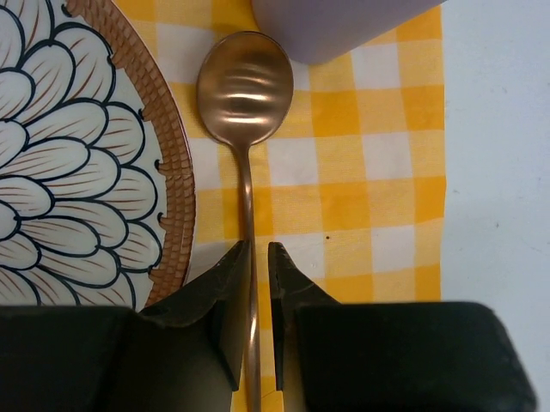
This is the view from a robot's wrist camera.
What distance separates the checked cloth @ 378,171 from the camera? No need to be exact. 18 centimetres
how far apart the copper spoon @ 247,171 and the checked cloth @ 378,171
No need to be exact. 7 centimetres
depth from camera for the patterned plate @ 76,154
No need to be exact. 14 centimetres
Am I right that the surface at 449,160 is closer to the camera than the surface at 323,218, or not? no
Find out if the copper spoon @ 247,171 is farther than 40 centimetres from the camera no
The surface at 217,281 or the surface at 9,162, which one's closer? the surface at 217,281
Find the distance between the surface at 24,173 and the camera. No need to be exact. 13 centimetres
